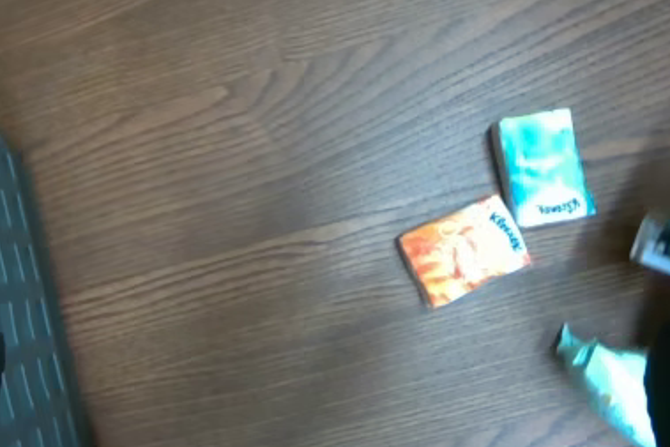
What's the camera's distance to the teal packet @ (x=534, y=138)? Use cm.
Roughly 38.4 cm from the viewpoint.
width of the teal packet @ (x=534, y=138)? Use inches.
I'd say 2.0 in.
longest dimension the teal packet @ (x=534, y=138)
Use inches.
Best guess, 2.9 in.
